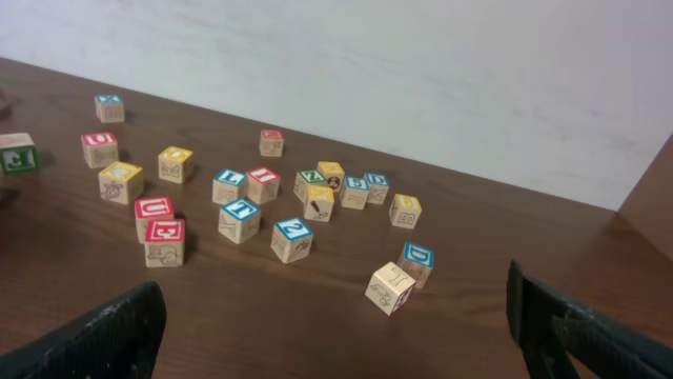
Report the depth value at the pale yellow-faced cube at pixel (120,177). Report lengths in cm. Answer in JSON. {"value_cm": 34.1}
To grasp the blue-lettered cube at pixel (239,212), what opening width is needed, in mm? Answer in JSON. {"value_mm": 38}
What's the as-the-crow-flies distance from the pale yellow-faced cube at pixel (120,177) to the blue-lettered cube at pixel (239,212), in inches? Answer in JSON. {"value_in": 5.0}
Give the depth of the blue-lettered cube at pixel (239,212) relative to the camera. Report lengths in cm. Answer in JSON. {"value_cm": 33.8}
